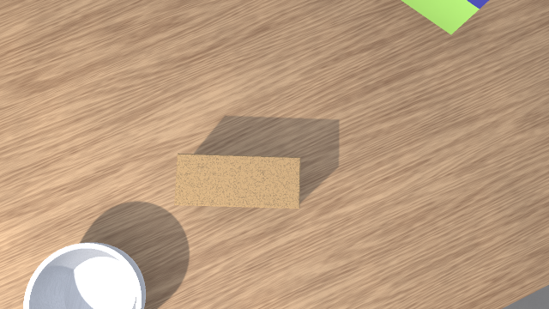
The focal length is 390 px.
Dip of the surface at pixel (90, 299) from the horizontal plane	0°
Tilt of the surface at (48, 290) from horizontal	69°
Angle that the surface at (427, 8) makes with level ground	90°
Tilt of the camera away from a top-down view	8°
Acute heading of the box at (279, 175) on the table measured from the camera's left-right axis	2°
